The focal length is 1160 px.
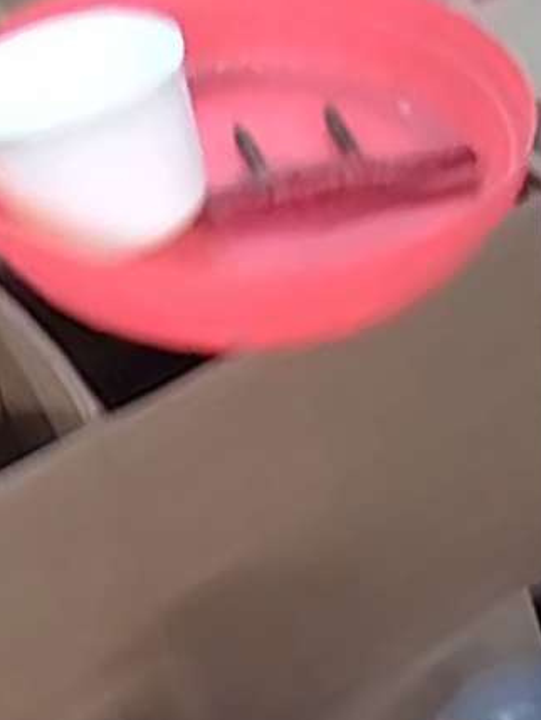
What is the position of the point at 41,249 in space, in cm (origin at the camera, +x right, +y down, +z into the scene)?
(-8.6, -4.0, 45.7)

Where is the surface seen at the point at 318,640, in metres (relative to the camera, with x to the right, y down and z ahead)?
(0.023, 0.136, 0.550)

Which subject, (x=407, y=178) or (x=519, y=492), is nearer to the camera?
(x=407, y=178)

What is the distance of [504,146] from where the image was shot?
0.49 m

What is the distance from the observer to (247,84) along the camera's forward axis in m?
0.57

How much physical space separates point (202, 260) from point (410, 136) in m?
0.12

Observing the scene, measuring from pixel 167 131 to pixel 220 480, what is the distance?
13.5 cm

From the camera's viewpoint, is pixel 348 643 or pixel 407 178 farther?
pixel 348 643

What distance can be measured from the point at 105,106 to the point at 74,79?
0.046ft

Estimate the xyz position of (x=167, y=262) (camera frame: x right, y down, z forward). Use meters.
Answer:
(-0.040, -0.037, 0.466)

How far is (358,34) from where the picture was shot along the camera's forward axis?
55.2 cm

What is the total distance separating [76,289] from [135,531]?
9.5 centimetres

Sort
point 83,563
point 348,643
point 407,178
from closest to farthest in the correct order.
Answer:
point 83,563 < point 407,178 < point 348,643

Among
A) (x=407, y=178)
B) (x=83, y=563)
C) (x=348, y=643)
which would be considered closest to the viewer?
(x=83, y=563)

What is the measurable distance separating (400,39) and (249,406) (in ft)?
0.65

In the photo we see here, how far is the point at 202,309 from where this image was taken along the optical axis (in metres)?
0.46

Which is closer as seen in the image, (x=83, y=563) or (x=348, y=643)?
(x=83, y=563)

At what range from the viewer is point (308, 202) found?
48.7 cm

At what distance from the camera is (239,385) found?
43.6cm

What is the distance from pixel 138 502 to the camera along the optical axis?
42.8cm

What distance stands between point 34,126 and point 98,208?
3.6 centimetres

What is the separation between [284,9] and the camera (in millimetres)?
568

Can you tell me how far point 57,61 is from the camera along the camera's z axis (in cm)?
45.6
